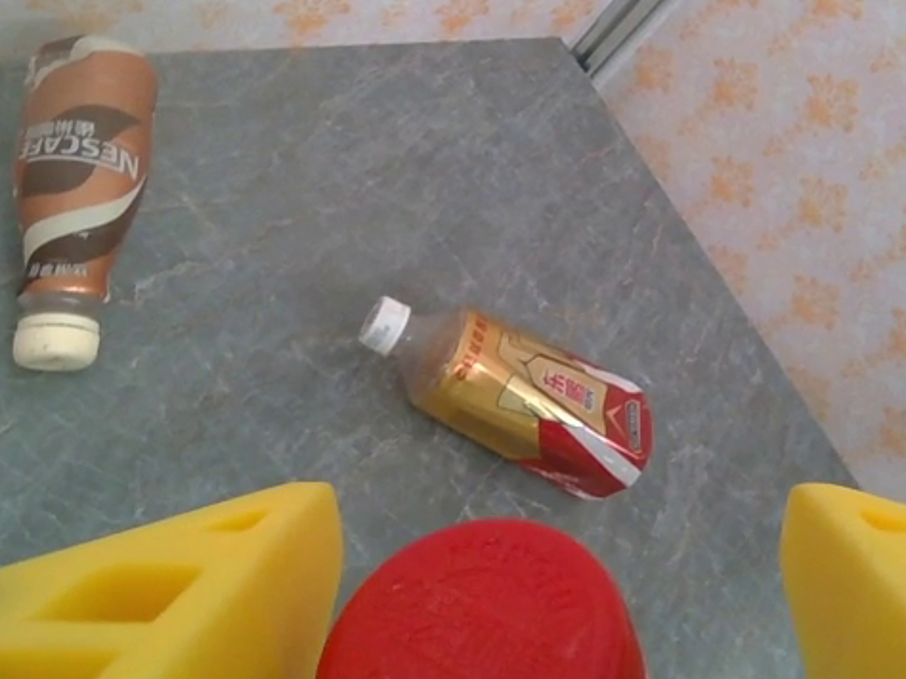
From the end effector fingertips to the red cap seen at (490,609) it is 19 millimetres.
